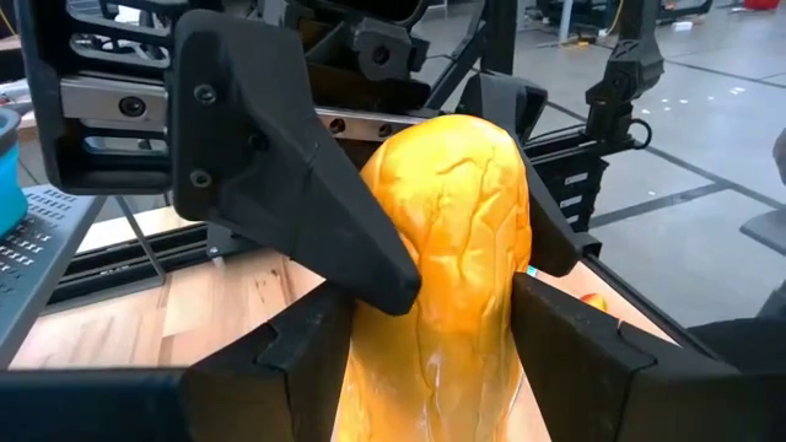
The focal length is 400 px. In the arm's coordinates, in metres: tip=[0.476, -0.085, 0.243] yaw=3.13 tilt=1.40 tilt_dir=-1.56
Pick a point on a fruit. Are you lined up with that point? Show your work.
Fruit: pixel (432, 378)
Where the gripper would land if lowered vertically: (433, 294)
Gap right in the picture ≈ -0.002 m
Gap up in the picture ≈ -0.020 m
Picture right, in the arm's axes = (cos(yaw), sin(yaw)) = (cos(3.13), sin(3.13)) = (-1.000, 0.012)
Picture up, in the arm's axes = (-sin(yaw), cos(yaw)) = (-0.012, -1.000)
Move = gap right · picture right + gap up · picture up = -0.002 · (-1.000, 0.012) + (-0.020) · (-0.012, -1.000) = (0.002, 0.020) m
Goal = tip + move = (0.476, -0.085) + (0.002, 0.020) = (0.478, -0.065) m
Distance to move = √(0.002² + 0.020²) = 0.02010 m
Lined up (within 0.02 m)? 0.02010 ≥ 0.02, so no
